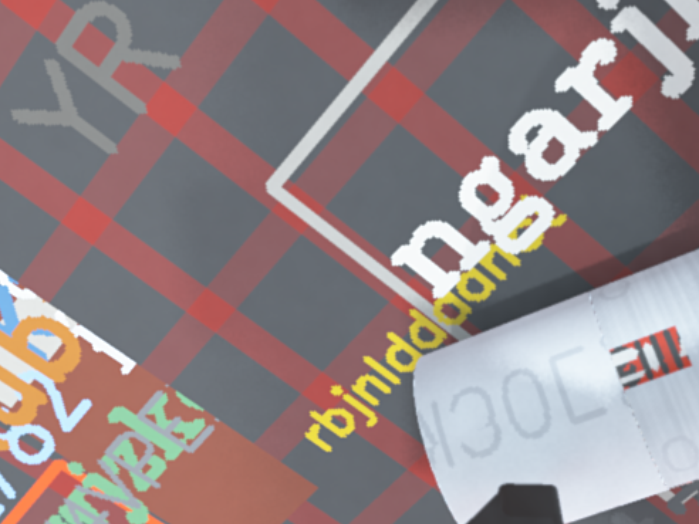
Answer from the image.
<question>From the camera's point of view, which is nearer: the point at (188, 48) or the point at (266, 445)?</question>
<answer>The point at (188, 48)</answer>
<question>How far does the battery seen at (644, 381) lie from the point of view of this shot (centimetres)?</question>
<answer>11.1 cm</answer>
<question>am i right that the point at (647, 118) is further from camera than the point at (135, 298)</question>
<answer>No</answer>
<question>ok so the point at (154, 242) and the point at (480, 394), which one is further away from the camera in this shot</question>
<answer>The point at (154, 242)</answer>
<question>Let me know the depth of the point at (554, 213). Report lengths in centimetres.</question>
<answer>13.3 cm</answer>
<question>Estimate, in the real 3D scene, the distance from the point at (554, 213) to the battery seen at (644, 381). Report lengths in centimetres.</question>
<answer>3.4 cm</answer>
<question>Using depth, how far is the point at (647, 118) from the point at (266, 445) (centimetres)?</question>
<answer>9.4 cm</answer>
